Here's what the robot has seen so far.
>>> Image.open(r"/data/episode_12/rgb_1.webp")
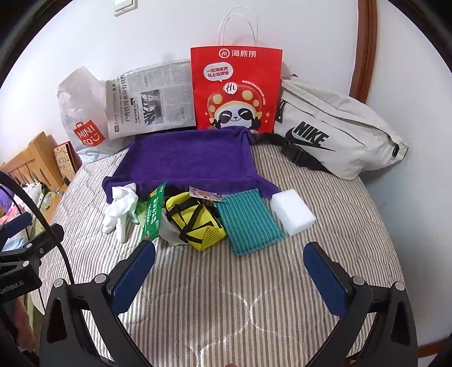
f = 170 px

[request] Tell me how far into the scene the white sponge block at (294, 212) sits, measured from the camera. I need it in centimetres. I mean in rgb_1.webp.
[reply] 29.1
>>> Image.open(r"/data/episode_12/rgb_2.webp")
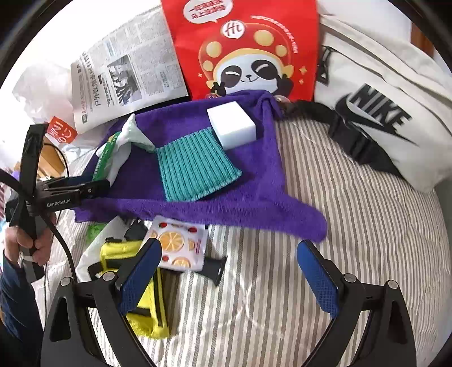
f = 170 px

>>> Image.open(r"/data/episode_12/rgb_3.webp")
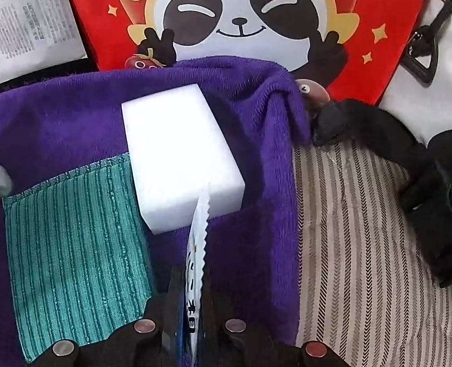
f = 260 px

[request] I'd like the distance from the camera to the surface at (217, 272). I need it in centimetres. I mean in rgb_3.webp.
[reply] 12.7
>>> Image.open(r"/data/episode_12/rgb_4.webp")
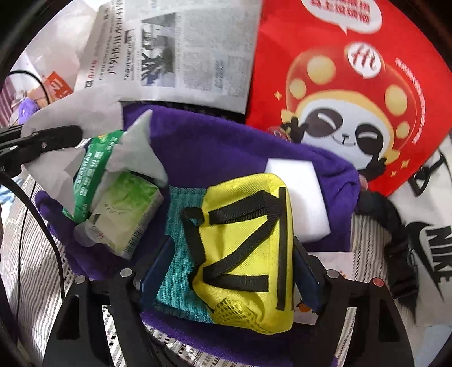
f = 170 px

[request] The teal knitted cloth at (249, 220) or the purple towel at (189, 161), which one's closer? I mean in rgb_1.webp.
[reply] teal knitted cloth
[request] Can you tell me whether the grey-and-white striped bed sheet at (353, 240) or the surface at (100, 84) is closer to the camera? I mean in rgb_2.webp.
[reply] grey-and-white striped bed sheet at (353, 240)
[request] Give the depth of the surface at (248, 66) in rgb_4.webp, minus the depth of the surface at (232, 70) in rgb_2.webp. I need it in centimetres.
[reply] -8.9
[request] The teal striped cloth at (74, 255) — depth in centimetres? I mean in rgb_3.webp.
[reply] 11.0
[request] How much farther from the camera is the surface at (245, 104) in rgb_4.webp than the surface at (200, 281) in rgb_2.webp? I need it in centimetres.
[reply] 2.5
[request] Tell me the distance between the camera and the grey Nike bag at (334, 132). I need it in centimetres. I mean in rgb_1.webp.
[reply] 34.9
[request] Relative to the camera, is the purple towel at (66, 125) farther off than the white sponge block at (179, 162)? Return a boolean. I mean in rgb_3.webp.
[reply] true
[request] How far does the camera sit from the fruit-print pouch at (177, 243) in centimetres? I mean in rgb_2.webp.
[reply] 15.9
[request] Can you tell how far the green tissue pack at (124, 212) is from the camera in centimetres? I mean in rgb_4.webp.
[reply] 13.8
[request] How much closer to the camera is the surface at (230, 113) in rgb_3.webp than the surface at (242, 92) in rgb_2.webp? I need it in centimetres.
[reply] 8.9
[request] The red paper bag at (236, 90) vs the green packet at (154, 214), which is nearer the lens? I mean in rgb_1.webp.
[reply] green packet
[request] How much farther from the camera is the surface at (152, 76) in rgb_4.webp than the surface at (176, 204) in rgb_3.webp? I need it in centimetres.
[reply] 6.5
